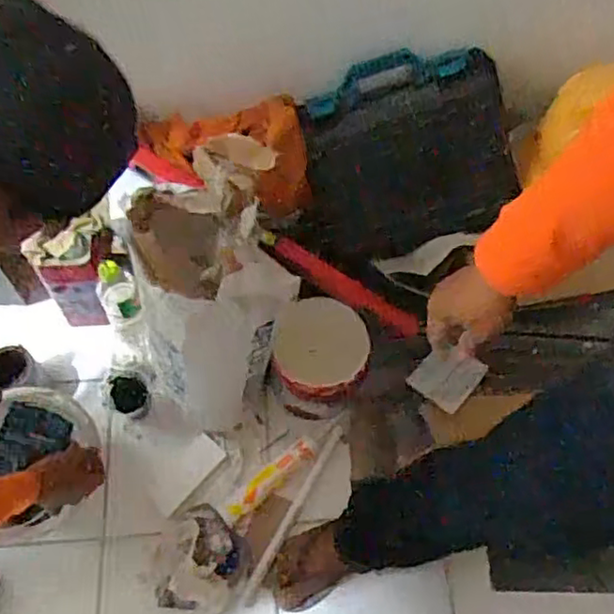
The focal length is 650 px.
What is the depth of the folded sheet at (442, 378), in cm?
108.9
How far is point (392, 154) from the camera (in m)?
0.987
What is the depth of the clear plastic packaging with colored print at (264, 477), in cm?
115.6
